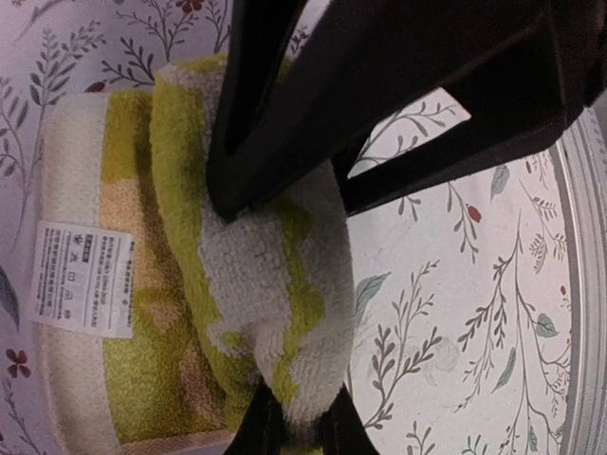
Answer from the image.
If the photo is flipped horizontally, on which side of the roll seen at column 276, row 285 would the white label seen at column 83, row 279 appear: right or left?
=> right
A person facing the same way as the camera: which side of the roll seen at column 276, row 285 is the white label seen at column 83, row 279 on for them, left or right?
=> left
